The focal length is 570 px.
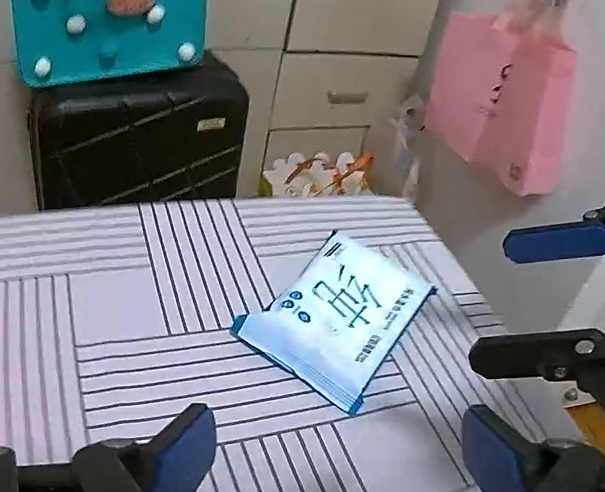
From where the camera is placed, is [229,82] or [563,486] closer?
[563,486]

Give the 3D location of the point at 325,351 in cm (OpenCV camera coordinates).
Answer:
(1.2, 5.6, 30.0)

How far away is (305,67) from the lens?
113.4 centimetres

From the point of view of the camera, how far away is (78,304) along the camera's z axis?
312 mm

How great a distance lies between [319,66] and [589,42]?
552 millimetres

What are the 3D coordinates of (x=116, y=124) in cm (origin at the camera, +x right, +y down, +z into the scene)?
(-27.6, -18.2, 80.2)

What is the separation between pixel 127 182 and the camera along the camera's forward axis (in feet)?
2.852

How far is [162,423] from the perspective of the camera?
0.869 ft

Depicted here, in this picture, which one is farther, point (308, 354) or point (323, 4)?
point (323, 4)

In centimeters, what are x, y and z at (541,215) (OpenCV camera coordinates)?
(41.7, -5.8, 93.7)

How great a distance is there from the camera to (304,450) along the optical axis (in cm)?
26.9

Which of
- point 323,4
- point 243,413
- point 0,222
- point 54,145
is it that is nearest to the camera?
point 243,413

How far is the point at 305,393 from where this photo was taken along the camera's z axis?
0.973 feet

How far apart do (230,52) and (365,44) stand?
0.964 ft

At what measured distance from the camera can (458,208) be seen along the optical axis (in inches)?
45.29

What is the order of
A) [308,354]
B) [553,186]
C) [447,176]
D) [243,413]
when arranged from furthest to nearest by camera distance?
[447,176]
[553,186]
[308,354]
[243,413]

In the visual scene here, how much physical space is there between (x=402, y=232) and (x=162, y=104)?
522mm

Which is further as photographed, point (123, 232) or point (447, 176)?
point (447, 176)

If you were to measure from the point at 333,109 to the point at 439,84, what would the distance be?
10.87 inches

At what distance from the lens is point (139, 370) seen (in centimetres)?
28.7

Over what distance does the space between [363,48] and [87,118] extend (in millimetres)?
625

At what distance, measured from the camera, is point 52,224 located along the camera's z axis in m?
0.360

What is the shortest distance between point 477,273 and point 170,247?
2.876 ft
